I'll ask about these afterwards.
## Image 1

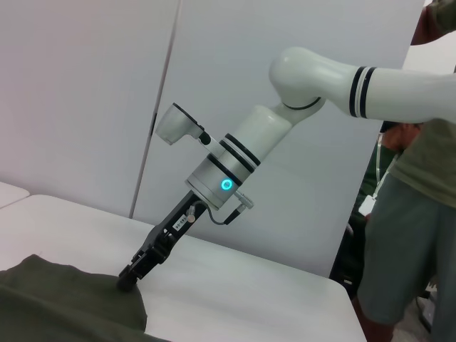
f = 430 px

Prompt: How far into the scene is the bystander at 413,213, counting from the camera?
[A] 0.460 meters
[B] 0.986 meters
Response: B

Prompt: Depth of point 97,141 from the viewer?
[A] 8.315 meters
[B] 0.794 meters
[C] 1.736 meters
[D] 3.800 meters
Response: B

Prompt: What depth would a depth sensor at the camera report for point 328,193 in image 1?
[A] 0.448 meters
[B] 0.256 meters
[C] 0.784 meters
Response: C

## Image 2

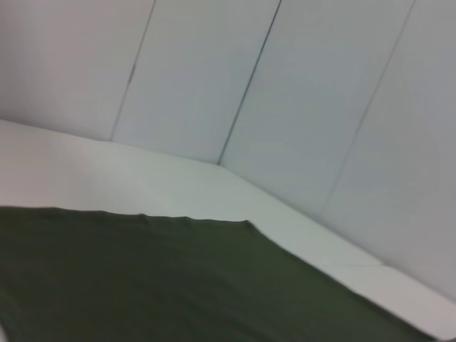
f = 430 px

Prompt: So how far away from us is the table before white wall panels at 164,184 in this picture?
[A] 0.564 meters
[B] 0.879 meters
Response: B

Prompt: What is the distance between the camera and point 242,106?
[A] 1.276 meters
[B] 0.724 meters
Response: A

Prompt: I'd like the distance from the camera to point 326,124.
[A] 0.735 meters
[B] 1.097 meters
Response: B

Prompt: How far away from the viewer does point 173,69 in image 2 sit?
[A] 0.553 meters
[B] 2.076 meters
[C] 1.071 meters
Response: C

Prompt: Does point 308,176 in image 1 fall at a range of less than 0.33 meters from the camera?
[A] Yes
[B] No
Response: B

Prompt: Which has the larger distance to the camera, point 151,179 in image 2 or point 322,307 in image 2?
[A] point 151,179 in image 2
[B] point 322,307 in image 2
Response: A

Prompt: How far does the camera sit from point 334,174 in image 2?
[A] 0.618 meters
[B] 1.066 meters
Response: B

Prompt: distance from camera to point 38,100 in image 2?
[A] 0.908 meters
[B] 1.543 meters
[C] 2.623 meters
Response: A

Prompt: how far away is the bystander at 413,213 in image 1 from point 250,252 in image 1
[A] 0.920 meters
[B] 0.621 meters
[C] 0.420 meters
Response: C

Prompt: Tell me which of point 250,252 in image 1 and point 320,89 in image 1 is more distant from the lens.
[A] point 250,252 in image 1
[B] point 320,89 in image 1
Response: A

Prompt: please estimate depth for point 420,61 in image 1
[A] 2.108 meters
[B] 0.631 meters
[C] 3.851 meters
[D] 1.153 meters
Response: A

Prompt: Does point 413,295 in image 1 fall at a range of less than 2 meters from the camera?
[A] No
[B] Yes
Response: B

